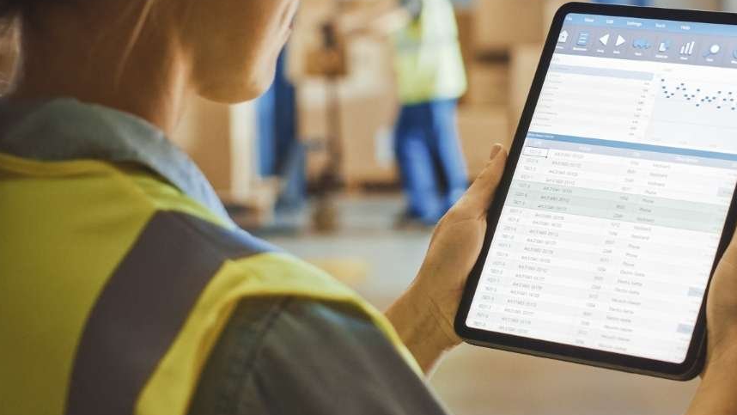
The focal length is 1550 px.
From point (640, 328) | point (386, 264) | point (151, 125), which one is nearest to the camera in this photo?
point (151, 125)

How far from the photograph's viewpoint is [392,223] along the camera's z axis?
418 inches

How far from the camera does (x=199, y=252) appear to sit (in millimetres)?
901

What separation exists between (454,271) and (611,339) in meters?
0.17

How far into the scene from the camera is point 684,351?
1.24m

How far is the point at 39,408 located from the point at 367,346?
196 millimetres

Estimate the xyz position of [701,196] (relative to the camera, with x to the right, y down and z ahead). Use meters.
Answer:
(0.29, -0.01, 1.31)

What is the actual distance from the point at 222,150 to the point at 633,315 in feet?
27.7

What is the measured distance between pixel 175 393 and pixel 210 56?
319 mm

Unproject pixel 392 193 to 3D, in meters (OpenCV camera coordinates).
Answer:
(0.19, -0.11, 12.40)

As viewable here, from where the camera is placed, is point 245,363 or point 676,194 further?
point 676,194

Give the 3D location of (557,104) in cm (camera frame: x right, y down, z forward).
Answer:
(17, -10, 142)

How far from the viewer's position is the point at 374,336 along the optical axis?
35.0 inches

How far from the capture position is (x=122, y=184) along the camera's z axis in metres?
0.94

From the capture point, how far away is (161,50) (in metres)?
1.07

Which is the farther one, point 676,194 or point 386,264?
point 386,264

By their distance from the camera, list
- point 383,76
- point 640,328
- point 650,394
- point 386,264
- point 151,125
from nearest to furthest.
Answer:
point 151,125 → point 640,328 → point 650,394 → point 386,264 → point 383,76

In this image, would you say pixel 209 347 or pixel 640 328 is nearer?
pixel 209 347

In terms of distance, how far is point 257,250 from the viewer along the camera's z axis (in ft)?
3.00

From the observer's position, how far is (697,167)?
1330mm

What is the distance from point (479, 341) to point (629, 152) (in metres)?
0.22

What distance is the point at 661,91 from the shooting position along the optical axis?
1.39 meters

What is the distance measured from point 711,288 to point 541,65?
0.32 metres
